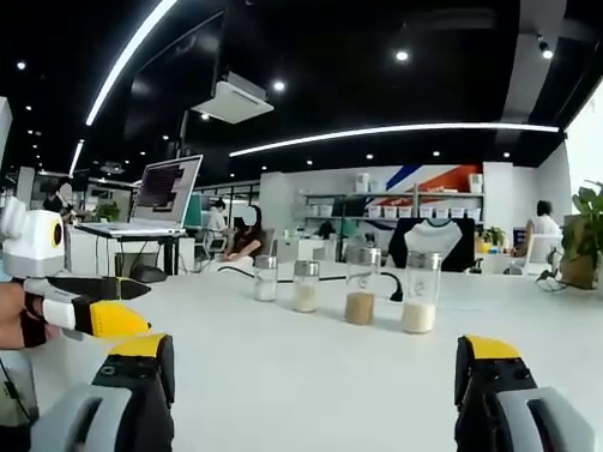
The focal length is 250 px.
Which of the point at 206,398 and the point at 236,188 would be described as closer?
the point at 206,398

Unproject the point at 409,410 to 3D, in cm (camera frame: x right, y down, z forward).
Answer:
(8.4, 15.0, 15.0)

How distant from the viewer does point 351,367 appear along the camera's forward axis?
0.23 m

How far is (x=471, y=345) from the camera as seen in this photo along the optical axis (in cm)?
8.2

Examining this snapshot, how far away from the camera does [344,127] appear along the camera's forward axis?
4437 millimetres

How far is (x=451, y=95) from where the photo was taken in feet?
9.15

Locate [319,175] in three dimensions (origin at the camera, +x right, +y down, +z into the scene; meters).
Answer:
(0.414, -1.176, 5.823)

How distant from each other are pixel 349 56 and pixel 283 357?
10.378ft

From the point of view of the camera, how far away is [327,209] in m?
5.59

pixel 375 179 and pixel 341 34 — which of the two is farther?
pixel 375 179

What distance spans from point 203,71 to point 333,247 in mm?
4058

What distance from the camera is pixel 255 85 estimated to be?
9.933 feet

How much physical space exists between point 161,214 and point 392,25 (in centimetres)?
264.1

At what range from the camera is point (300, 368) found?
0.23 m

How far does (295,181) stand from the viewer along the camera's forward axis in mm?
5923

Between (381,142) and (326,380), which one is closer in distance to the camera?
(326,380)

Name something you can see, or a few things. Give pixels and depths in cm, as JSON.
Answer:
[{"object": "long strip light", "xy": [396, 128], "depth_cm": 353.4}, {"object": "projector", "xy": [234, 98], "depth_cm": 286.0}]

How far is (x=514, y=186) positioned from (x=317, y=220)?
4350 millimetres
